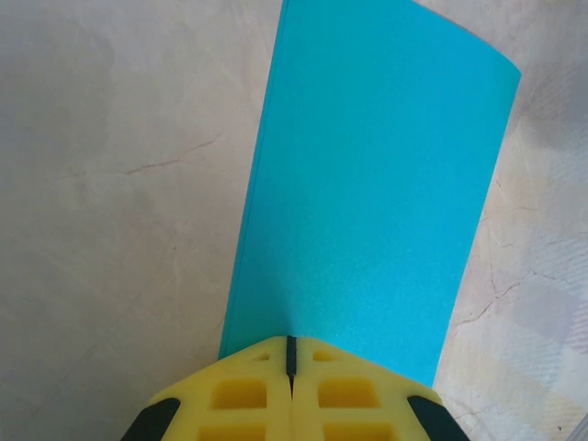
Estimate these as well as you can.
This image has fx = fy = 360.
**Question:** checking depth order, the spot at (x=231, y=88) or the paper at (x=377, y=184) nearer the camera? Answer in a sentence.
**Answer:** Pretty sure it's the spot at (x=231, y=88).

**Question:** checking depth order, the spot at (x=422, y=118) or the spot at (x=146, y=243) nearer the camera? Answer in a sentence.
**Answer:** Pretty sure it's the spot at (x=146, y=243).

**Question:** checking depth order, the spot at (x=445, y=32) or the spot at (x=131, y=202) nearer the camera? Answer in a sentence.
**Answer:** Pretty sure it's the spot at (x=131, y=202).

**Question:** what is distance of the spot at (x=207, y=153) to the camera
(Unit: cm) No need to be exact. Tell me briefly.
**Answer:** About 7 cm.

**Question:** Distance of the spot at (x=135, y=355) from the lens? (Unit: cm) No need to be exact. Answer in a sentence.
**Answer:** It's roughly 7 cm from the lens.

